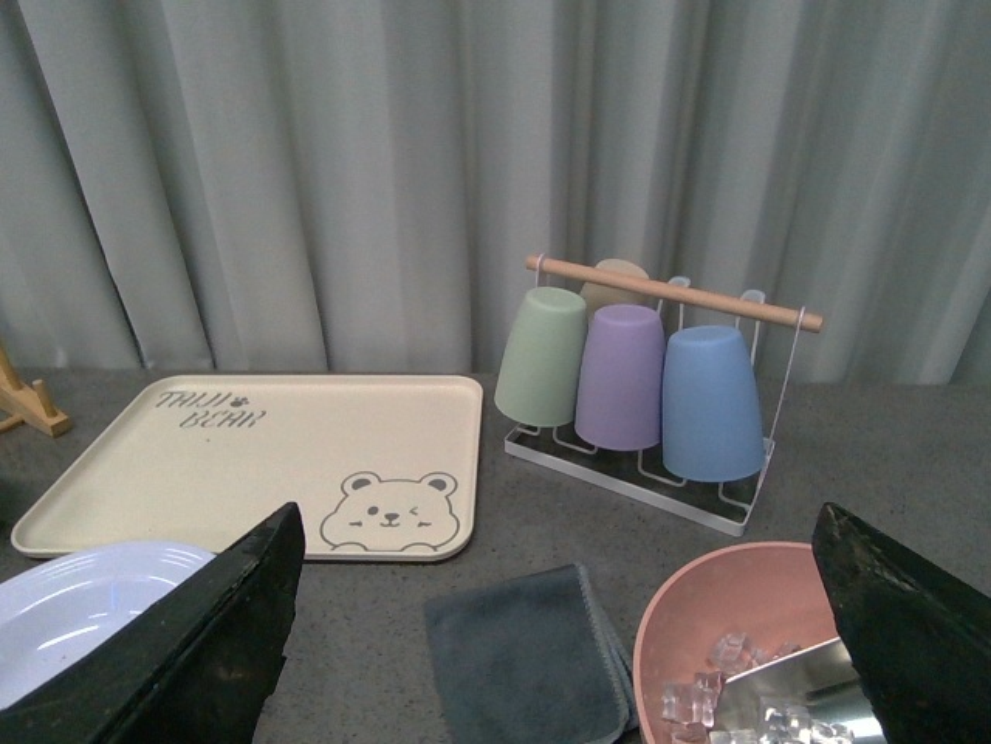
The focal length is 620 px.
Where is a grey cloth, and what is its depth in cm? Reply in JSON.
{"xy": [528, 654], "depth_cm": 40.6}
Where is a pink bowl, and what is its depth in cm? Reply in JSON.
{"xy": [762, 589], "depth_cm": 37.6}
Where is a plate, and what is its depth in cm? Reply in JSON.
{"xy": [70, 603], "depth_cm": 42.4}
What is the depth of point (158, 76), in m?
0.599
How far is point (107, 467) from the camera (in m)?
0.595
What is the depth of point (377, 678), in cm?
40.2
